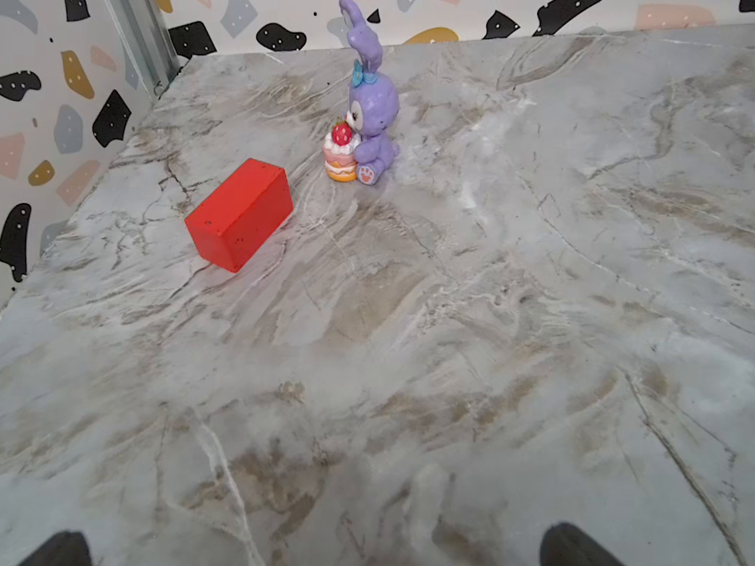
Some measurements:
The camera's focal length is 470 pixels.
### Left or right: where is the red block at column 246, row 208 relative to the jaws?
left

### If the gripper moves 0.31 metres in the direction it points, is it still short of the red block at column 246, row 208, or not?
no

